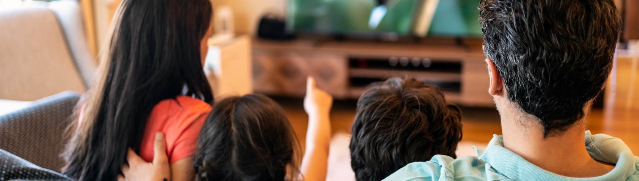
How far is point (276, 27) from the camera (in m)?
3.668
